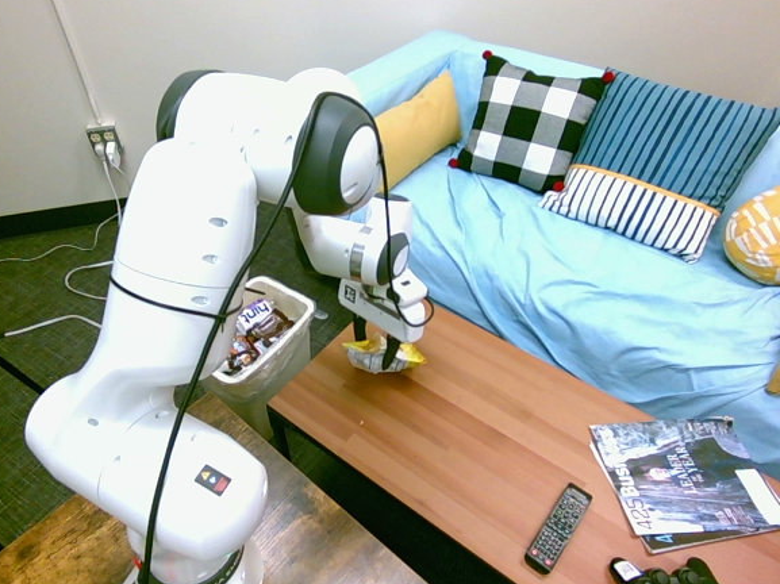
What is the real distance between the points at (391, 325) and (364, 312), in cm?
7.4
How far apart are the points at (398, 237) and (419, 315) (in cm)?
17.2
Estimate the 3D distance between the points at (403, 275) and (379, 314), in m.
0.094
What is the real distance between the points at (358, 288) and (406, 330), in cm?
13.9
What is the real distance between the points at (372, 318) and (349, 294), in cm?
7.4
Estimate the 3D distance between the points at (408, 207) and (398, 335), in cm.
23.7
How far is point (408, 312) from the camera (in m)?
0.946
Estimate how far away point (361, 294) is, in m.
1.041
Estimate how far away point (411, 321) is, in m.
0.953
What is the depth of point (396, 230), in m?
0.875
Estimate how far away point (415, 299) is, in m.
0.949
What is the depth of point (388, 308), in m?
0.993
